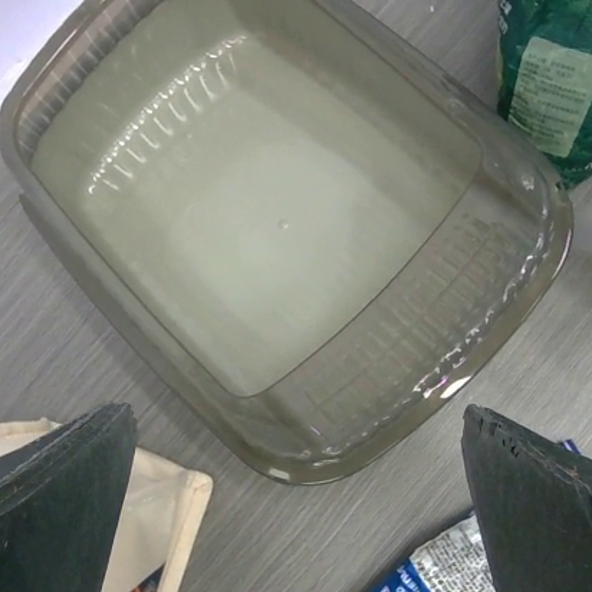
- For a robot that picked up the green bag located at (591,68), which way would it carry it to reach the smoky litter box located at (303,222), left or right in the frame?
- left
- The green bag located at (591,68) won't move. To reach it, does the smoky litter box located at (303,222) go up or down in the image?
- up
